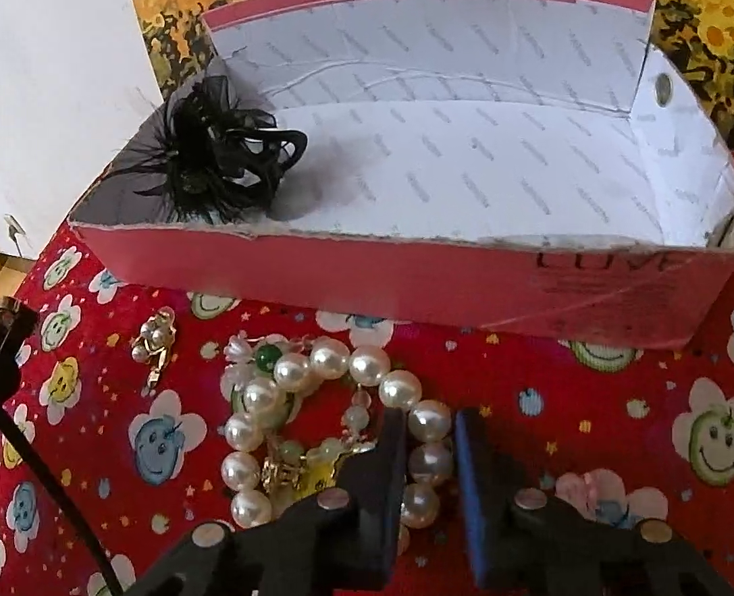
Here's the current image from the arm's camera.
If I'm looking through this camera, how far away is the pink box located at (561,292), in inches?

4.2 inches

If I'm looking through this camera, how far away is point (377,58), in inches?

8.9 inches

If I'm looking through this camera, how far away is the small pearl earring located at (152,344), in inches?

6.6 inches

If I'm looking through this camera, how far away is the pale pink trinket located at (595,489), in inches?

3.9 inches

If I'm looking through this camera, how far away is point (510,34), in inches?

7.3 inches

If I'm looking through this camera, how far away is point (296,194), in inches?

8.1 inches

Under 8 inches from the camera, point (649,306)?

Yes

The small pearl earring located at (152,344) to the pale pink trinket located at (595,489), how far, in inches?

7.1 inches

